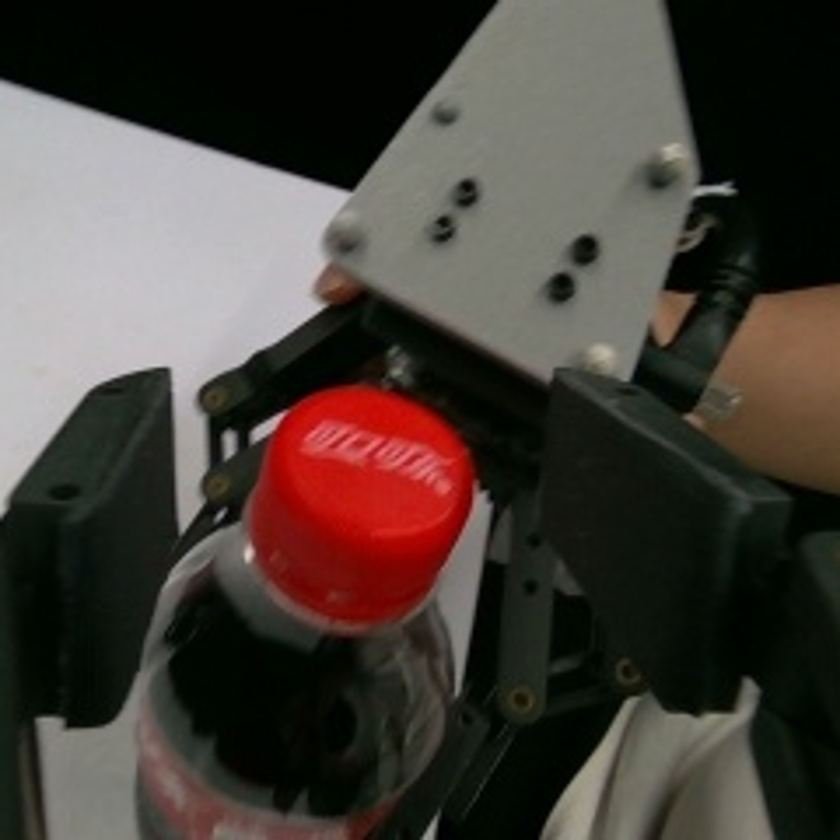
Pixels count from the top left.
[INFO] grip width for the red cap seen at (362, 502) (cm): 2.9
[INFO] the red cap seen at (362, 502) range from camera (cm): 10.0
